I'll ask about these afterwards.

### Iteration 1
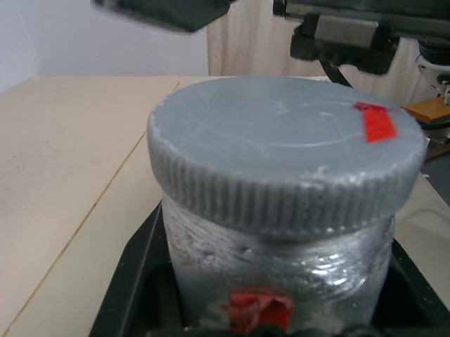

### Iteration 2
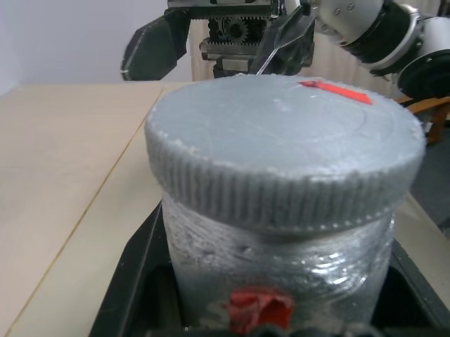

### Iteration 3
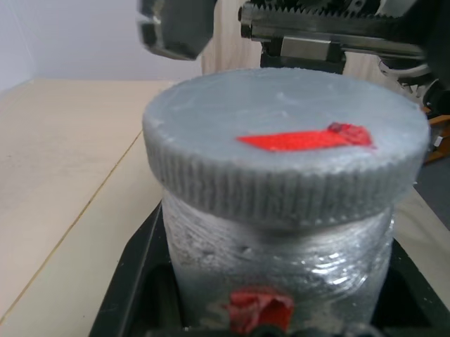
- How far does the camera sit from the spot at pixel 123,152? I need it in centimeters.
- Maybe 42.1 centimeters.
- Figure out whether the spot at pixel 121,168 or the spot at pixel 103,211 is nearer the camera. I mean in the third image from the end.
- The spot at pixel 103,211, it seems.
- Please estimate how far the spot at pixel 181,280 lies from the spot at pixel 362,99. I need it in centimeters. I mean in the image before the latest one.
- Somewhere around 5.7 centimeters.
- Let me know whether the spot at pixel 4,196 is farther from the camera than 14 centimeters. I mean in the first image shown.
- yes
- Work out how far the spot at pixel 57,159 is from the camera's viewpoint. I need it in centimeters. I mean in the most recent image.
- It's 40.7 centimeters away.
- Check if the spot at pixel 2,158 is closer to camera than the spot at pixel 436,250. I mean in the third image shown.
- no
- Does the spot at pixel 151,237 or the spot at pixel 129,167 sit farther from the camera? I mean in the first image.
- The spot at pixel 129,167 is farther.
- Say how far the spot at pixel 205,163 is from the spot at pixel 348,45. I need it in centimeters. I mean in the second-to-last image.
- The distance is about 27.1 centimeters.
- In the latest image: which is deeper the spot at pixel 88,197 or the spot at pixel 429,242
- I'd go with the spot at pixel 88,197.
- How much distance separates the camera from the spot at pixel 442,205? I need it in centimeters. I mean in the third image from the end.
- Approximately 31.3 centimeters.
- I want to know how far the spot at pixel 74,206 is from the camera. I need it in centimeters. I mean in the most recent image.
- Somewhere near 32.6 centimeters.
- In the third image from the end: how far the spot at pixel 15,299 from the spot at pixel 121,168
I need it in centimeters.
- They're about 18.8 centimeters apart.
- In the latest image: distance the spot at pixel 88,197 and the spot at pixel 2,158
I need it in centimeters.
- 18.7 centimeters
